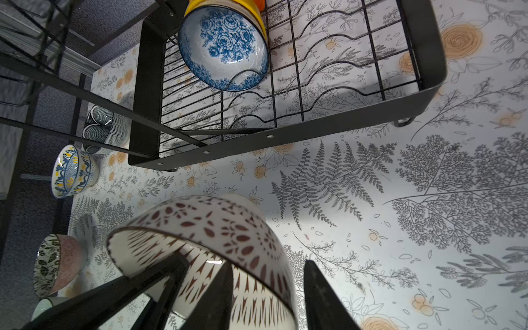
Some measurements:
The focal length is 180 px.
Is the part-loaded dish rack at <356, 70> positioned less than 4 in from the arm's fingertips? No
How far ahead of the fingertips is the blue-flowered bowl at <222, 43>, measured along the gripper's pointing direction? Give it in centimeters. 26.8 cm
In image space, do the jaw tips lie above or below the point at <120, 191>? Below
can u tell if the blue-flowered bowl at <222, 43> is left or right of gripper Left
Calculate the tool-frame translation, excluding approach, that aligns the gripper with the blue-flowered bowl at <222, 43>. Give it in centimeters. Left: 7.0 cm, up: 11.9 cm
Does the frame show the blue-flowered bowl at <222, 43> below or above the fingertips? Above
